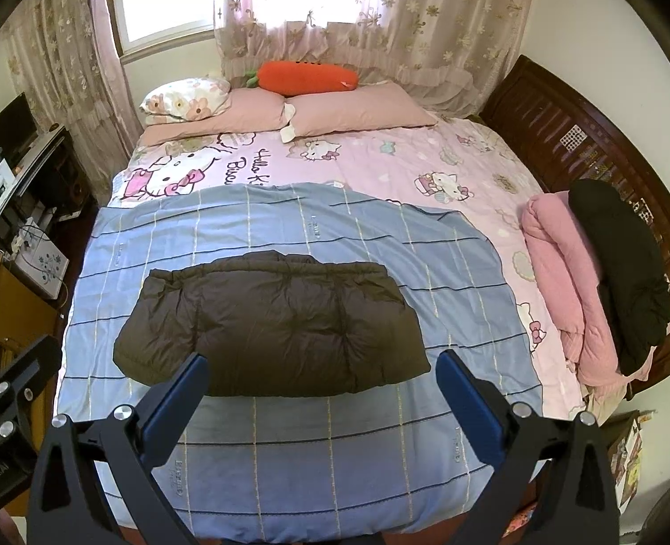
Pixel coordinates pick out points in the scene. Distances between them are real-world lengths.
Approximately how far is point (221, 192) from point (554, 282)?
1092mm

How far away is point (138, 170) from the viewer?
84.2 centimetres

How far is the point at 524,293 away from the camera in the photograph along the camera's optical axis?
2.253 ft

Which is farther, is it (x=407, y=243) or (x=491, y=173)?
(x=491, y=173)

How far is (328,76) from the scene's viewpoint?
3.419 feet

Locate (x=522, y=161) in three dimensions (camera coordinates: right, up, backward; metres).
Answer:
(1.019, 0.601, -1.136)

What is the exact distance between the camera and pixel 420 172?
0.92 metres

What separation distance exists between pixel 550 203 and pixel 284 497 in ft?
3.65

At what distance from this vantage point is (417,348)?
0.48m

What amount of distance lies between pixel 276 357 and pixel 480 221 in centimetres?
77.4

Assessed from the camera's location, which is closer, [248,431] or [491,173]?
[248,431]

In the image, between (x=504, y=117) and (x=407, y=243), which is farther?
(x=504, y=117)

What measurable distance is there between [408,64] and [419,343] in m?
1.34

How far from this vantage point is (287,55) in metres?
0.98

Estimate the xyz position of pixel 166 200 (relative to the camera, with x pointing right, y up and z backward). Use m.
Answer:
(-0.555, 0.240, -0.757)

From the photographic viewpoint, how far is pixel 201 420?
46.1cm

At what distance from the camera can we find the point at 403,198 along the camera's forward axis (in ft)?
2.76

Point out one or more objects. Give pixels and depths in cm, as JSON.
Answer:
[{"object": "folded dark puffer jacket", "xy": [270, 328], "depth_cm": 45.6}]
